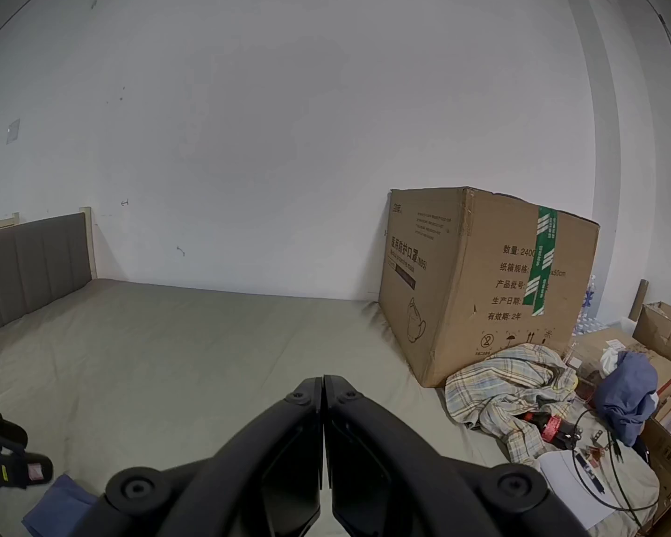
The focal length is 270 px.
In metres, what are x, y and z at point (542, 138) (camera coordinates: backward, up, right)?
(-1.036, 0.693, 1.127)

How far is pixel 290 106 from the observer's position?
95.7 cm

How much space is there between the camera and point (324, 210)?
1.087 metres

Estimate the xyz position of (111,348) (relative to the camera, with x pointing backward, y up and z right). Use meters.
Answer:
(-0.562, -0.236, -0.643)

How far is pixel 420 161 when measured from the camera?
3.458 ft

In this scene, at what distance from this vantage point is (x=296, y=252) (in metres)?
1.124

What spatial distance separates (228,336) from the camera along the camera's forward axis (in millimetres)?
763

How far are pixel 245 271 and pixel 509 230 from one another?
1.008m

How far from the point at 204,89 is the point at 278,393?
1207 millimetres

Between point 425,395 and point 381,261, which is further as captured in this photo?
point 381,261

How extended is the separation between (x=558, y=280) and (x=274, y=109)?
46.17 inches

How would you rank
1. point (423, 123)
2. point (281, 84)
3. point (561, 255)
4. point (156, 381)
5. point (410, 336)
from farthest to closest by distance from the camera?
point (423, 123) > point (281, 84) > point (410, 336) > point (561, 255) > point (156, 381)

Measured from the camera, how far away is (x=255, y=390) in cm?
54.9

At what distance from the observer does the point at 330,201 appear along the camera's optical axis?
1.078 meters

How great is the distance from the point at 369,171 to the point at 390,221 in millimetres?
225

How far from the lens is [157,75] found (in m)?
0.844

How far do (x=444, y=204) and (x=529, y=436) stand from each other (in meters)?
0.564

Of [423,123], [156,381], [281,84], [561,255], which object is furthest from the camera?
[423,123]

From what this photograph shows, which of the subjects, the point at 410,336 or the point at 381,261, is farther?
the point at 381,261

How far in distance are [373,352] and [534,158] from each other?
1.285 m

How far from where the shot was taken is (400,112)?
99.0 cm

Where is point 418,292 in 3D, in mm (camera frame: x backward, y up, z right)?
(-733, -68, 237)

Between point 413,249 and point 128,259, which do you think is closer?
point 413,249
